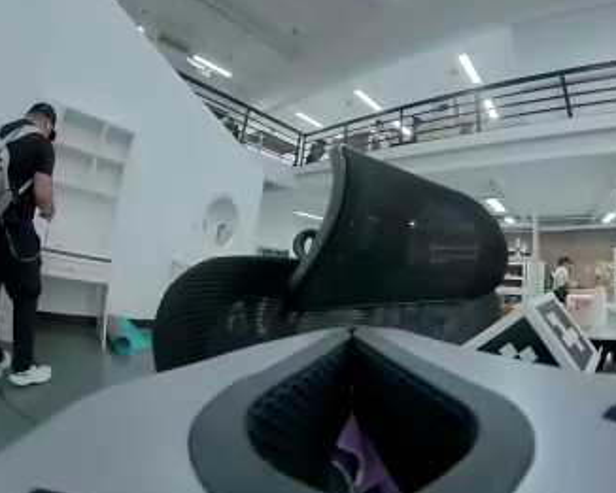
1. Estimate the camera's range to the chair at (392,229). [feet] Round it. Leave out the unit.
1
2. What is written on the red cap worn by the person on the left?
The cap is black, not red.
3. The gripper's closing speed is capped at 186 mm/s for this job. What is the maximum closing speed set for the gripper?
The gripper's closing speed is capped at 186 mm/s.
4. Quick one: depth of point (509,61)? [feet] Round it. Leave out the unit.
10
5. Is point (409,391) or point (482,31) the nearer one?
point (409,391)
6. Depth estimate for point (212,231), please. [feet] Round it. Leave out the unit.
11
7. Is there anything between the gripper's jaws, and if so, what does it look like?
Something purple is visible between the dark, textured jaws, but it isn't clear whether they are gripping it.
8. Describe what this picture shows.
A gripper's view of a bright white indoor space with a black mesh office chair in front, a person in dark clothes by white shelves on the left, and a railed upper level above.
